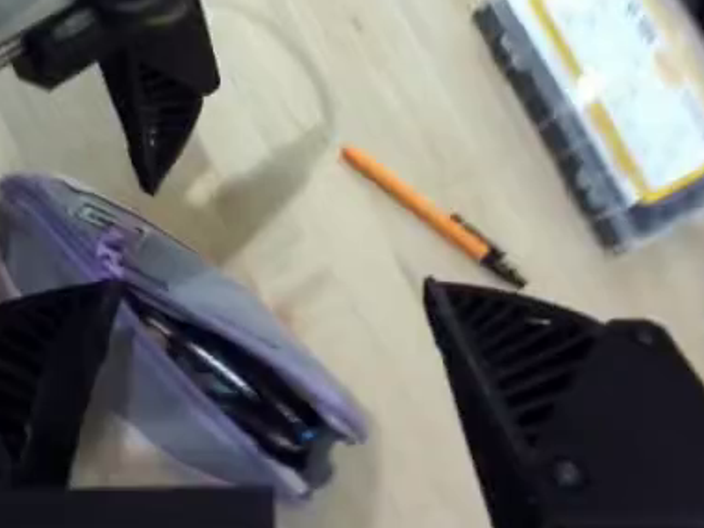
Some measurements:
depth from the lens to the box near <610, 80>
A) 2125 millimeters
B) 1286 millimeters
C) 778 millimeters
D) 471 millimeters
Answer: D
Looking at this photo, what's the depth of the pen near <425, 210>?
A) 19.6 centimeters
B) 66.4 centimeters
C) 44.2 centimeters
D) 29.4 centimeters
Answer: C
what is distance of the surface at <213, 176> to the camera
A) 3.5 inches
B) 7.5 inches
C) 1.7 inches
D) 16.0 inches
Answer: D
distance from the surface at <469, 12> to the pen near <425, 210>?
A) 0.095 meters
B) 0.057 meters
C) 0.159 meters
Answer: C
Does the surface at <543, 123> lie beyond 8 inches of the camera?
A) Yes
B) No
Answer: A
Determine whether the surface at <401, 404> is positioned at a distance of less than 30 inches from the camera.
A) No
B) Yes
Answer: B
